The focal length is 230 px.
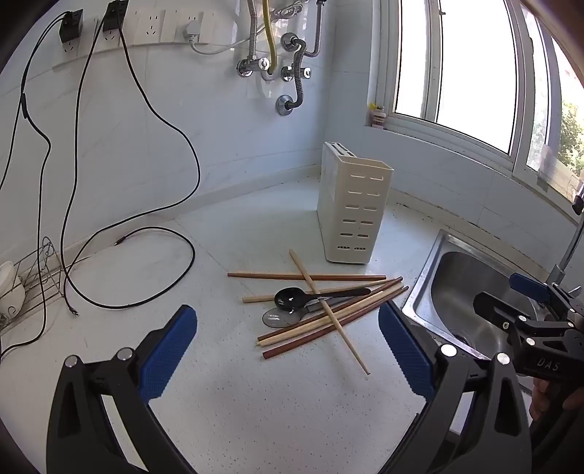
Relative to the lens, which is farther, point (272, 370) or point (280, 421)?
point (272, 370)

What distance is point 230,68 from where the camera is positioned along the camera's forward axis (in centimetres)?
38.4

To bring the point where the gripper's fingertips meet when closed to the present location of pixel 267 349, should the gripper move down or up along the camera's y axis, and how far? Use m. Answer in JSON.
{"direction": "down", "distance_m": 0.083}

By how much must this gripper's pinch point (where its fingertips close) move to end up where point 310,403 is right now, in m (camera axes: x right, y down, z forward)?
(0.022, 0.122, 0.051)

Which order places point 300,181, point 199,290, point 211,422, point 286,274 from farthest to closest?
point 300,181 > point 286,274 > point 199,290 > point 211,422

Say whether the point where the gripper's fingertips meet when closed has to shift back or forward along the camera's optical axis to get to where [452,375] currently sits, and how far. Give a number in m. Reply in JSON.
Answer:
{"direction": "back", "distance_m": 0.081}

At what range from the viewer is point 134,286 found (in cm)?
28.7

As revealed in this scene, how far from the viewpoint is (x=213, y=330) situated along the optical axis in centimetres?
24.8

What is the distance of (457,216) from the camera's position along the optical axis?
525mm

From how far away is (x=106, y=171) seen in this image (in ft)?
1.013

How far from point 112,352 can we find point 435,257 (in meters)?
0.579

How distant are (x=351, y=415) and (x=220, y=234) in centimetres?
37.0

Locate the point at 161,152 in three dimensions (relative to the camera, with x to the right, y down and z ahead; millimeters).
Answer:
(-264, -192, 385)

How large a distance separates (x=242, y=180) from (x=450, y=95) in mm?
738

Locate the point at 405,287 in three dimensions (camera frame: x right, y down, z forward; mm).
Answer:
(189, 69, 325)

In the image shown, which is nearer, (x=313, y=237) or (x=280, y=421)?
(x=280, y=421)

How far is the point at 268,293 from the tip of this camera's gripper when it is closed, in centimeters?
18.3

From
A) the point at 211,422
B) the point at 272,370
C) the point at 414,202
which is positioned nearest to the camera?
the point at 211,422

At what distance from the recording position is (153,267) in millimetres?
327

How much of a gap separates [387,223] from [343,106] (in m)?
0.442

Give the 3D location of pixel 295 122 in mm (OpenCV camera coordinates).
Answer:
(19, -375, 615)

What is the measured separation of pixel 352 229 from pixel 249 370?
0.792ft

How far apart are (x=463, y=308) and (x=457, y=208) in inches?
11.41

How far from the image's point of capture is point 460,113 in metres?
0.472

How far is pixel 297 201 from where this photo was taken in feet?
1.889

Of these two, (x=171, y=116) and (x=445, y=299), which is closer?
(x=171, y=116)

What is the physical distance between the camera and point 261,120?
0.528 metres
